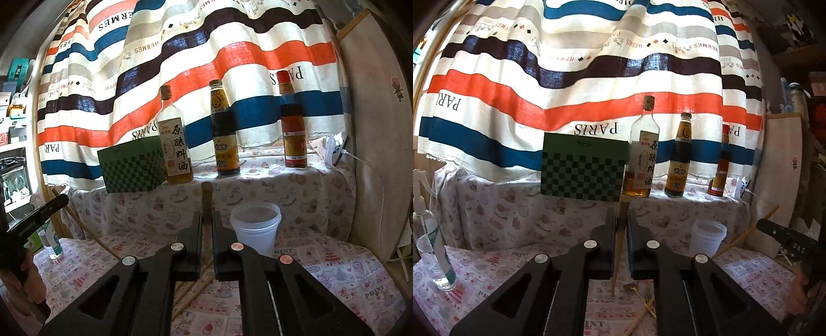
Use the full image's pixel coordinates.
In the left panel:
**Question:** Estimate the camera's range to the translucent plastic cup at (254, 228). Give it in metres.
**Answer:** 0.244 m

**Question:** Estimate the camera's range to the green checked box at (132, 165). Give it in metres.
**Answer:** 0.368 m

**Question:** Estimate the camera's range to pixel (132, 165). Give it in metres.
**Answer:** 0.367 m

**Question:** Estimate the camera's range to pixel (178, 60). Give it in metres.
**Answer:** 0.343 m

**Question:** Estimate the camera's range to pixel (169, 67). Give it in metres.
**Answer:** 0.356 m

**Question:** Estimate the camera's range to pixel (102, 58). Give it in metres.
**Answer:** 0.378 m

